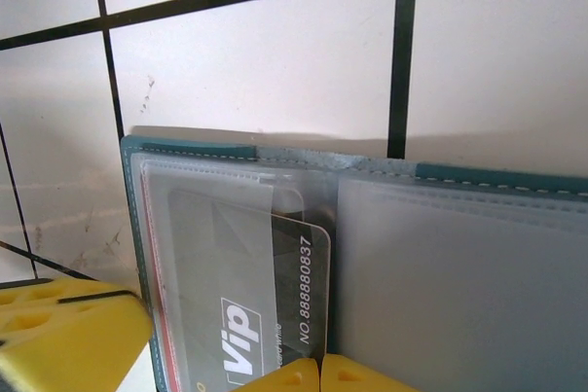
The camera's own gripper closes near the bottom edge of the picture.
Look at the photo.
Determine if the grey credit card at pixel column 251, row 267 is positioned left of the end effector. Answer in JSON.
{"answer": true}
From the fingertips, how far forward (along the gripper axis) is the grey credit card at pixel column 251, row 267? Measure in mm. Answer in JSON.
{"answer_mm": 14}
